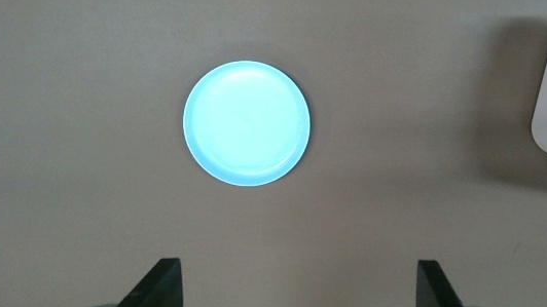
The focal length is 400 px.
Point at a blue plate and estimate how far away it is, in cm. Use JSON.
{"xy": [246, 112], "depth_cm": 59.6}
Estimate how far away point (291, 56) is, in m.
0.590
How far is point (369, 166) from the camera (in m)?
0.617
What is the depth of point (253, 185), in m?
0.598
